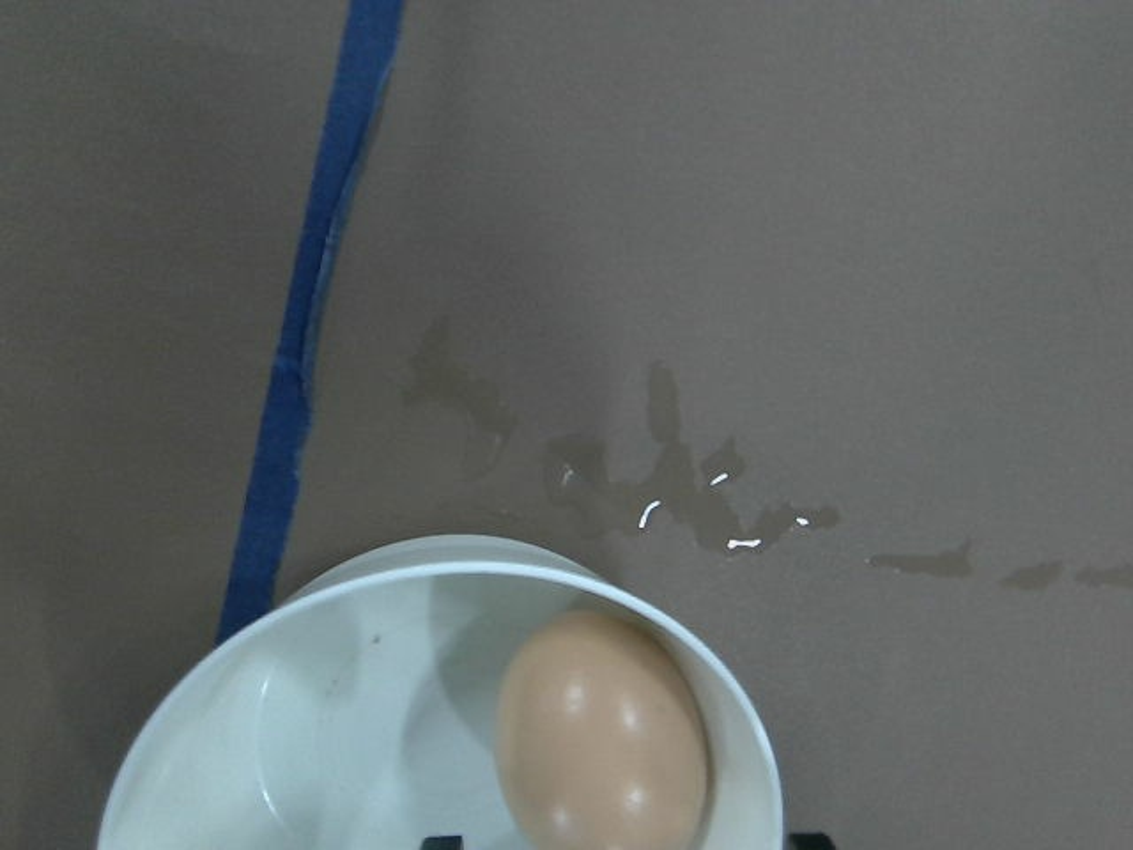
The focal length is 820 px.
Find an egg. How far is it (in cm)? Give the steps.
Position in the image: (599, 730)
Edge pixels: (498, 730), (701, 730)
Size in the image = 701 - 498 = 203 px
Real size ≈ 4.2 cm
Depth = focal length · real size / size in the image = 820 · 4.2 / 203 = 17.0 cm
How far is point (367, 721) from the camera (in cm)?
18.9
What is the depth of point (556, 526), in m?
0.188
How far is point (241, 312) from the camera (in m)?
0.168
